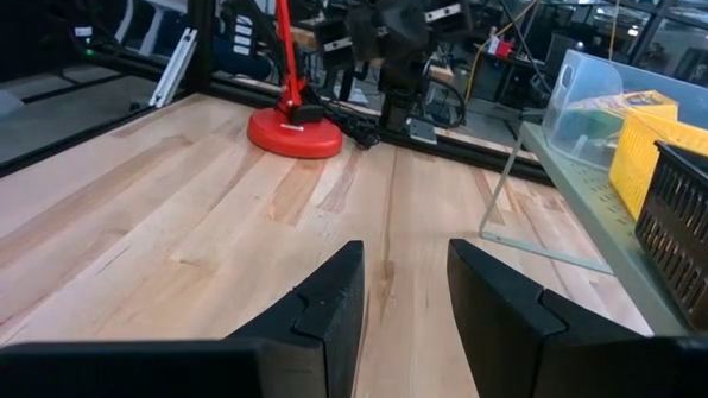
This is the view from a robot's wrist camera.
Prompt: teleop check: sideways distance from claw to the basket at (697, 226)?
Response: 12.8 cm to the right, more or less.

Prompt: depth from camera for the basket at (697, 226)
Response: Around 16.6 cm.

